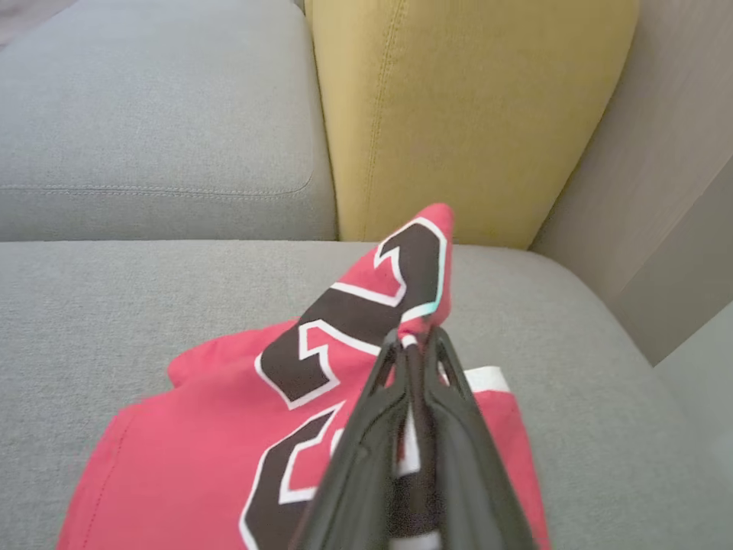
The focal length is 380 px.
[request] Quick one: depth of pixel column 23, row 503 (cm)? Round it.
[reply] 21 centimetres
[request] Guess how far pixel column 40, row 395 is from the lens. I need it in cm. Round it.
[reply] 25 centimetres
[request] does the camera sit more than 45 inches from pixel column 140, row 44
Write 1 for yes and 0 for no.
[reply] 0
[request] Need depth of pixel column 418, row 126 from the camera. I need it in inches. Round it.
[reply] 16 inches
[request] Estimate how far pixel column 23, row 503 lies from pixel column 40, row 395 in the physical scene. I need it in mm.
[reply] 65 millimetres
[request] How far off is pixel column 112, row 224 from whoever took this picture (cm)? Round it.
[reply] 48 centimetres
